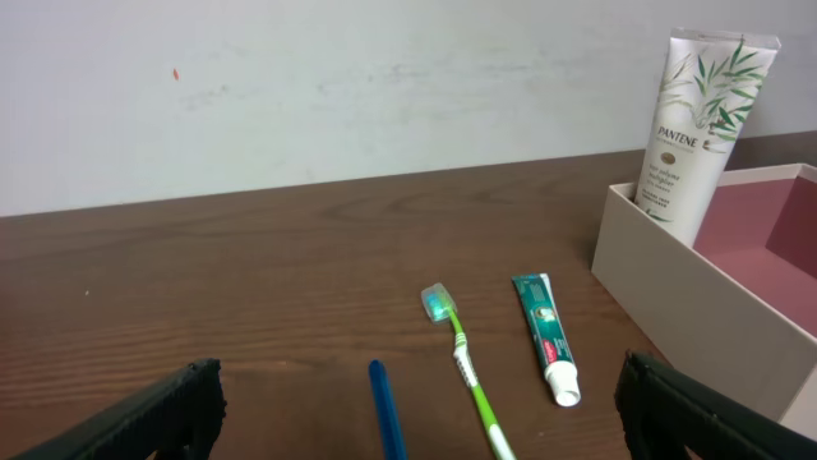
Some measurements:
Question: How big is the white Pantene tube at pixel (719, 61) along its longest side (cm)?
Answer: 12.9 cm

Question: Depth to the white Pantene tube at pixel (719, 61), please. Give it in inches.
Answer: 10.2 in

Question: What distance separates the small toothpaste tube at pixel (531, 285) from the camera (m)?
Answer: 0.367 m

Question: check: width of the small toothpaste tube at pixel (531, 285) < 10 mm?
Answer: no

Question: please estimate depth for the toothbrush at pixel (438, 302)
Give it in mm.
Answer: 363 mm

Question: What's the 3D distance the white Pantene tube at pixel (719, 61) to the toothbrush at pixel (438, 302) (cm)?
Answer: 26.2 cm

